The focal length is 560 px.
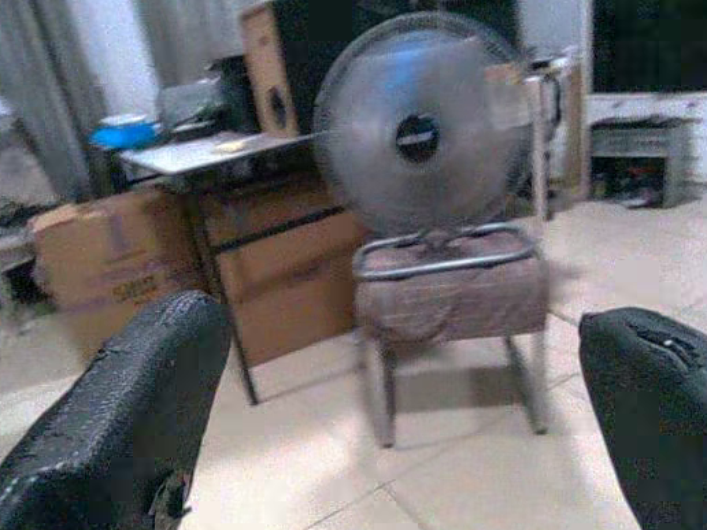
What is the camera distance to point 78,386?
0.227 ft

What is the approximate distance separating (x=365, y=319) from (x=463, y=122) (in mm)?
437

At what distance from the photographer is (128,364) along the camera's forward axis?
2.81 inches

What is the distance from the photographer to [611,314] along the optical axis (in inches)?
3.59

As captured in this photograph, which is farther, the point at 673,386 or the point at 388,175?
the point at 388,175

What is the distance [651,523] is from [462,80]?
1.11 metres

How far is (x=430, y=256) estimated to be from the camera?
49.20 inches

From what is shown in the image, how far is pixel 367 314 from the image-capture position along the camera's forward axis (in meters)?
1.13

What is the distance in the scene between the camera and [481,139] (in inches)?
44.37

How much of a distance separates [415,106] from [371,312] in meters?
0.41

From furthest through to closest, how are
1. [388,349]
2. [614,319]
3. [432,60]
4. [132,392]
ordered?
[388,349] > [432,60] > [614,319] > [132,392]

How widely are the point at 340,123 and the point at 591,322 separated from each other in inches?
43.47

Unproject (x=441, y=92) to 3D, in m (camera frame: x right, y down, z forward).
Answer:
(0.172, -0.336, 1.100)

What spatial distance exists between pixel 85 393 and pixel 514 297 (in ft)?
3.54

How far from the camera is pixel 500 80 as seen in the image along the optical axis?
3.680 ft

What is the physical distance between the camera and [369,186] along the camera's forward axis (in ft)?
3.86

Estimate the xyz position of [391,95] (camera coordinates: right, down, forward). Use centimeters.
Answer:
(7.4, -33.3, 110.9)

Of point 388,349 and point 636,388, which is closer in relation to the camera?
point 636,388

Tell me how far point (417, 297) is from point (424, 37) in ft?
1.68

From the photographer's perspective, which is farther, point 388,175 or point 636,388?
point 388,175

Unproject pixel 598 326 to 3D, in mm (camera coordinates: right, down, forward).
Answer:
(39, 10, 90)

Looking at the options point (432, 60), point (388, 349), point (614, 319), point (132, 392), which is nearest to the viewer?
point (132, 392)

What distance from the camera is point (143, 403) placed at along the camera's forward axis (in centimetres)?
6.7
